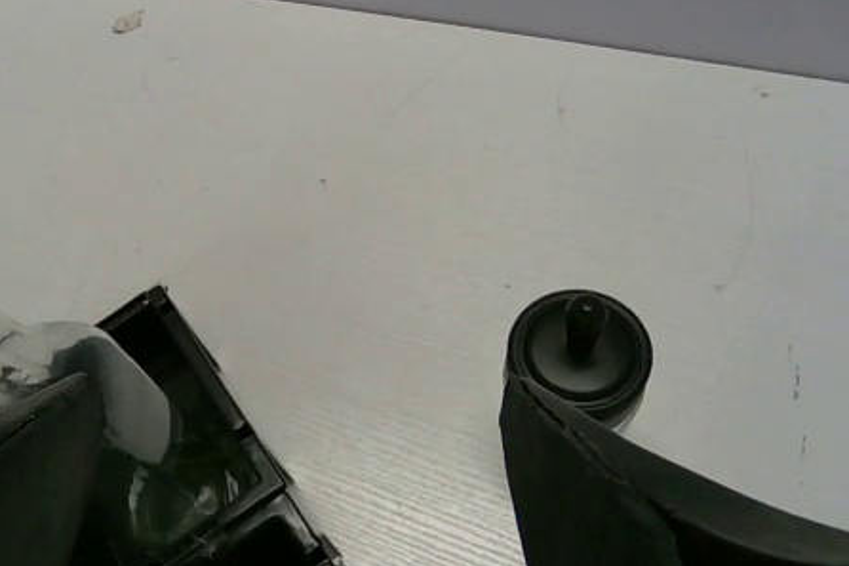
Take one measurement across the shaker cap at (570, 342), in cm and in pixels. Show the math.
Actual size ~ 5.9 cm
Edges: (519, 318), (646, 379)
Apparent size = sqrt((646 - 519)**2 + (379 - 318)**2) = 141 px
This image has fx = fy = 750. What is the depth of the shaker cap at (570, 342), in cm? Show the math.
Depth = focal length * actual size / apparent size = 750 * 5.9 / 141 = 31.4 cm
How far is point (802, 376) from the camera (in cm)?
40.7
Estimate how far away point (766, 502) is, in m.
0.38
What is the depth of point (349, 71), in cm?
57.7
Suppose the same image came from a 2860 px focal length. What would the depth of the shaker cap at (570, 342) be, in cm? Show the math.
Depth = focal length * actual size / apparent size = 2860 * 5.9 / 141 = 119.7 cm
